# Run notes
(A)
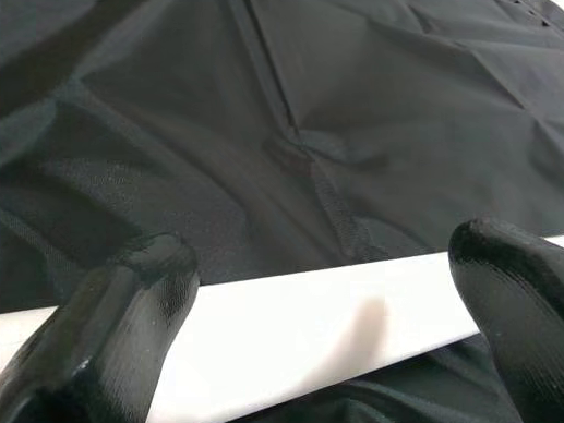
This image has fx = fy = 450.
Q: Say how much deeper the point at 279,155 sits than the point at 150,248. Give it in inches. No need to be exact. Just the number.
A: 4
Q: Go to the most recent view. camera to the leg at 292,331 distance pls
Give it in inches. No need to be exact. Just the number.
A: 5
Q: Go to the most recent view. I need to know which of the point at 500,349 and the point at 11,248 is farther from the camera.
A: point at 11,248
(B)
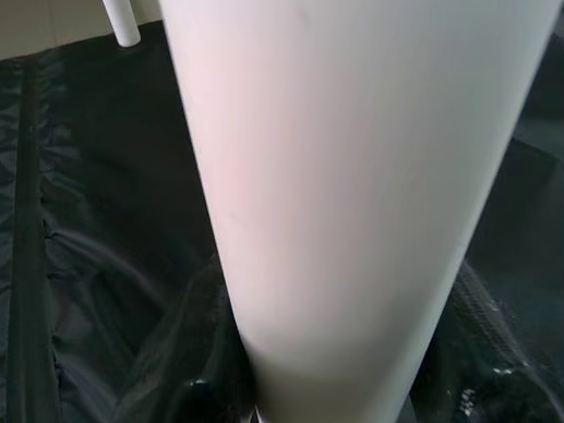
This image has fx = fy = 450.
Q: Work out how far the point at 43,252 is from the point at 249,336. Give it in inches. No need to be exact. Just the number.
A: 10
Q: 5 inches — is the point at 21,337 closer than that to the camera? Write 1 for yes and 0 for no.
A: 0
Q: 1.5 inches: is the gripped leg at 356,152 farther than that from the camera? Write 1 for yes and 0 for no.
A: 1
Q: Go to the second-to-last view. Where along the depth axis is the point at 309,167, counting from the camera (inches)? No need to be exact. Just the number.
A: 8
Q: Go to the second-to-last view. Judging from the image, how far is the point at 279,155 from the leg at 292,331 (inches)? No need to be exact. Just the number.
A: 4
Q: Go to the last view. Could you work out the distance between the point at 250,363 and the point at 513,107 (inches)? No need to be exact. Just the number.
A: 2
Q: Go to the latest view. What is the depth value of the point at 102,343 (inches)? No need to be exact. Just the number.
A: 9
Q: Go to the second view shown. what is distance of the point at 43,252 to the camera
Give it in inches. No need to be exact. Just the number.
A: 11
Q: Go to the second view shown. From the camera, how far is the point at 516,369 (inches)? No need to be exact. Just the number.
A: 2
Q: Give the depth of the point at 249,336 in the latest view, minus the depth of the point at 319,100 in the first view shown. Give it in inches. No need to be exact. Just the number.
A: -6
